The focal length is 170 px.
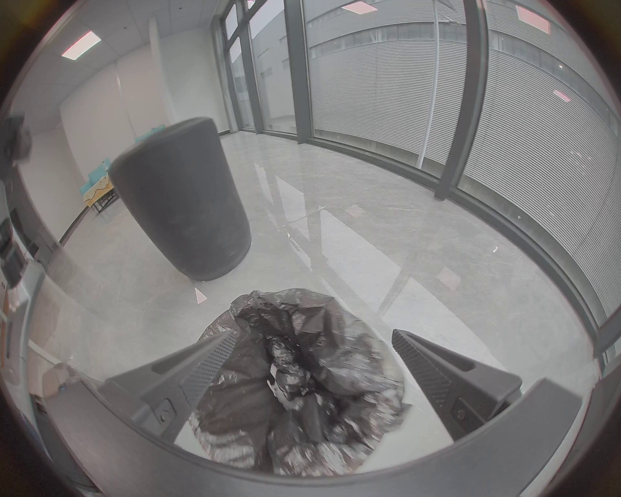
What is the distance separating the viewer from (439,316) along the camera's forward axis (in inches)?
14.96

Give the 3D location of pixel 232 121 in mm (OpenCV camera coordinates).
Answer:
(-1656, -2709, 2844)

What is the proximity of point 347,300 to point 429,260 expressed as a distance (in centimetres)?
33.3

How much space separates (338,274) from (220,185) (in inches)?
16.72

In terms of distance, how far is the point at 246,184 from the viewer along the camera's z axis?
40.00 inches

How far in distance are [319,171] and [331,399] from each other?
1133 mm

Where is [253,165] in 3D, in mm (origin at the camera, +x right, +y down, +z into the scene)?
(-472, -691, 1270)

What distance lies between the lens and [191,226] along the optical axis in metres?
0.371

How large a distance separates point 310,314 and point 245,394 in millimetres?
174

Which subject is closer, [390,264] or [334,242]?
[390,264]

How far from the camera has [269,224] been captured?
0.705 metres

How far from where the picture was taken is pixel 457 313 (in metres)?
0.374

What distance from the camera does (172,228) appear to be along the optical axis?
348 mm

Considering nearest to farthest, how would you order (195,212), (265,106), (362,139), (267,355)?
(267,355), (195,212), (362,139), (265,106)

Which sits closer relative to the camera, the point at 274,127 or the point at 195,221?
the point at 195,221

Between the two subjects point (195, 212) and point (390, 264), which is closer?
point (195, 212)

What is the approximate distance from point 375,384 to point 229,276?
53.4 centimetres

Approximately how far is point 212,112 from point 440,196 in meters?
4.137

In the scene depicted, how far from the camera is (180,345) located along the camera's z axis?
1.233ft

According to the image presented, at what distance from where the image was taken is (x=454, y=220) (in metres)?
0.642

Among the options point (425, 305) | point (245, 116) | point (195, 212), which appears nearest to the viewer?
point (195, 212)

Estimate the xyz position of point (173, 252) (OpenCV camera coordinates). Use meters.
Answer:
(-0.388, 0.009, 0.397)

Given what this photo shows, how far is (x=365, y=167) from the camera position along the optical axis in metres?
1.069
